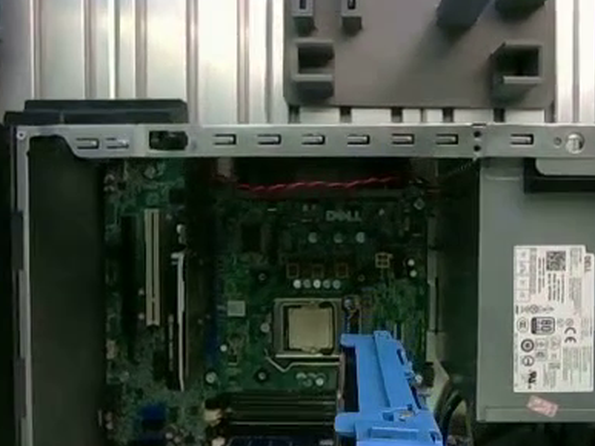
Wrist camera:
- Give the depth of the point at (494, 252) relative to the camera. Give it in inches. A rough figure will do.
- 12 inches
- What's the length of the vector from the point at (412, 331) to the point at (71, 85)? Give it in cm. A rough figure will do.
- 32 centimeters
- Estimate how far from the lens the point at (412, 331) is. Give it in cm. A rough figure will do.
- 45 centimeters
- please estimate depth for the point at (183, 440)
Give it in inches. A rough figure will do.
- 18 inches
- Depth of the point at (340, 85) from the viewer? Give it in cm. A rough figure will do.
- 46 centimeters
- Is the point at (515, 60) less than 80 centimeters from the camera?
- yes
